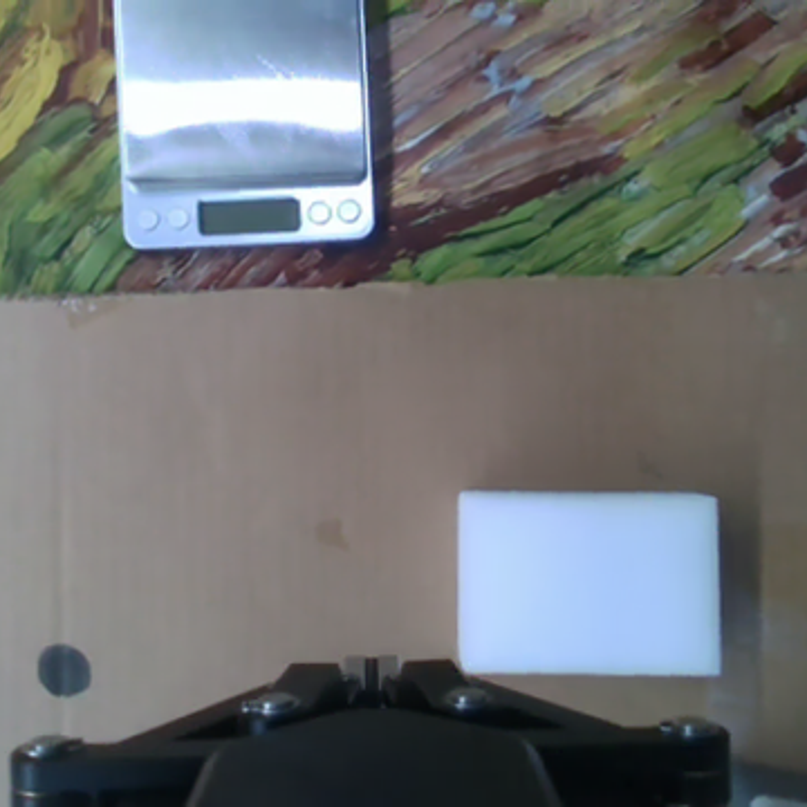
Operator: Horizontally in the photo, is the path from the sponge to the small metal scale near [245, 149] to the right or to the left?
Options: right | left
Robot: left
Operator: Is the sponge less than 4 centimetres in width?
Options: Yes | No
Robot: No
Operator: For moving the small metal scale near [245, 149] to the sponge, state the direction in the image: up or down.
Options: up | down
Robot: down
